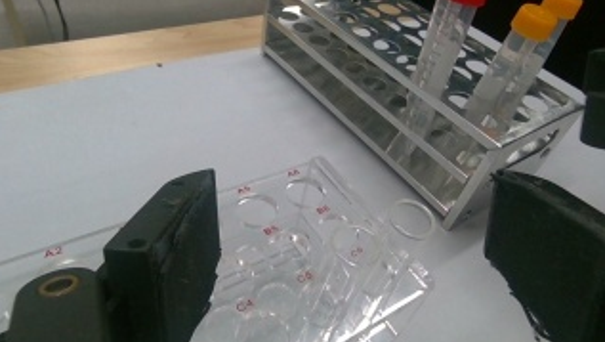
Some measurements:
closest to cam between pixel (x=594, y=121) and pixel (x=319, y=321)?

pixel (x=319, y=321)

If I'm looking through this camera, how far away is pixel (x=586, y=262)?

70 millimeters

Is it pixel (x=159, y=172) or pixel (x=273, y=193) that's farther from the camera?

pixel (x=159, y=172)

Give an estimate of the distance between pixel (x=380, y=172) and pixel (x=159, y=172).

154 millimeters

Camera-to-pixel (x=380, y=172) range?

305 millimeters

Distance of pixel (x=115, y=188) from the lens?

258 millimeters

Give me the direct distance from pixel (x=594, y=121) to pixel (x=115, y=188).

260 millimeters

